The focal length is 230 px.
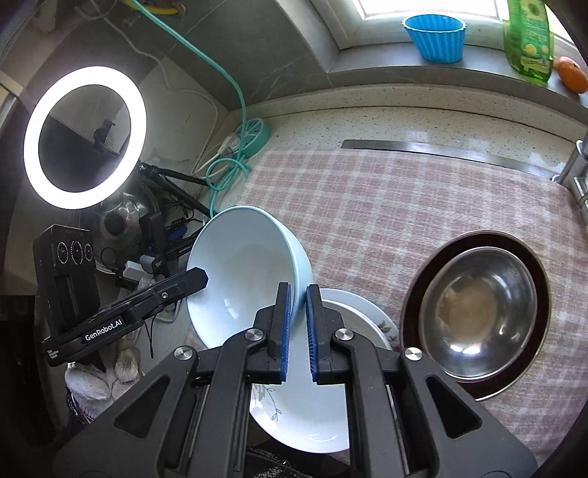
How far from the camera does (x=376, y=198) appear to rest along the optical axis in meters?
0.28

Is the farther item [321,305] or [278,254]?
[278,254]

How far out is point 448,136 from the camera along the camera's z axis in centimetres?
28.4

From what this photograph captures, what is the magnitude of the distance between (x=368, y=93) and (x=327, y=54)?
12.0 cm

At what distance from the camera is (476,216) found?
0.20m

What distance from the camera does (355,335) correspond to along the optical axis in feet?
0.26

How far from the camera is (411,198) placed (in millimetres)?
259

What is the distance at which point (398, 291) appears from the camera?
0.752ft

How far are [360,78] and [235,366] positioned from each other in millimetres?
459

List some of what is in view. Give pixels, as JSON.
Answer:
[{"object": "steel bowl", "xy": [481, 309]}]

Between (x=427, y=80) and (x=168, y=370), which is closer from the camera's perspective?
(x=168, y=370)

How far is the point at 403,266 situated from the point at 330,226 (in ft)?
0.37

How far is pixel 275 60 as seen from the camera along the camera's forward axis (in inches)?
14.43

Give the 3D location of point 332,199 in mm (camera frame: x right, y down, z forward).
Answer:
(53, -48, 321)

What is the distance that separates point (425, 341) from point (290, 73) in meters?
0.50

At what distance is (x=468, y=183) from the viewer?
22.2 centimetres

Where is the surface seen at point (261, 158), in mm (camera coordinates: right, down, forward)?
(-67, -148, 433)

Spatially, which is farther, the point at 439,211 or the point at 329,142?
the point at 329,142
